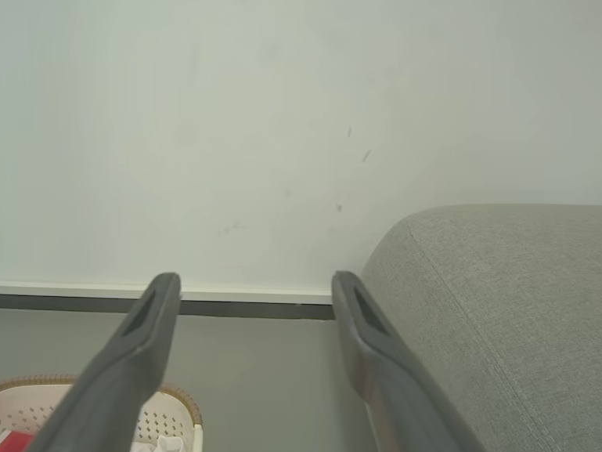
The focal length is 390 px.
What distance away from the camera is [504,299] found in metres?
0.331

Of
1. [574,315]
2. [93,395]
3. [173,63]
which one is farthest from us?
[173,63]

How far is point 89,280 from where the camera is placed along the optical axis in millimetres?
719

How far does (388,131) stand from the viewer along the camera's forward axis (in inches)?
24.86

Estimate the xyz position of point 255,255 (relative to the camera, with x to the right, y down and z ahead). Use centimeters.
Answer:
(-8.3, 5.5, 71.4)

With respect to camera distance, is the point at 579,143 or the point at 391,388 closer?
the point at 391,388

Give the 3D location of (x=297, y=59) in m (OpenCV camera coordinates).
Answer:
(-0.005, -0.237, 0.581)

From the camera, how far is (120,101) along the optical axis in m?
0.588

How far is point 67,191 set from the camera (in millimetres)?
643

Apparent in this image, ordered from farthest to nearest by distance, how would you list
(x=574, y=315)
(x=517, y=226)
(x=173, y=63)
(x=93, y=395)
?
(x=173, y=63)
(x=517, y=226)
(x=574, y=315)
(x=93, y=395)

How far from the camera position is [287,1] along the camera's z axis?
21.62 inches

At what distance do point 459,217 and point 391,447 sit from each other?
0.437 metres

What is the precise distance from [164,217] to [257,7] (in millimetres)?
353

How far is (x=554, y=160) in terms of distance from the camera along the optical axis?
667mm

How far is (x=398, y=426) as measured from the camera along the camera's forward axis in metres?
0.066

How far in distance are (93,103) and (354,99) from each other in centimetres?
39.6

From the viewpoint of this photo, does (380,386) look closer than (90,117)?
Yes

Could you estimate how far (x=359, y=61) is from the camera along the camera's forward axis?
0.587 meters

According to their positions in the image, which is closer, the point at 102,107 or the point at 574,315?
the point at 574,315

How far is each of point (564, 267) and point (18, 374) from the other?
31.42 inches

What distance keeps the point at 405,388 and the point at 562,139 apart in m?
0.720

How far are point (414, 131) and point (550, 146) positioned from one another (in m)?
0.224

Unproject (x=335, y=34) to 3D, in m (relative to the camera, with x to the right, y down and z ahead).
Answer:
(0.047, -0.263, 0.570)
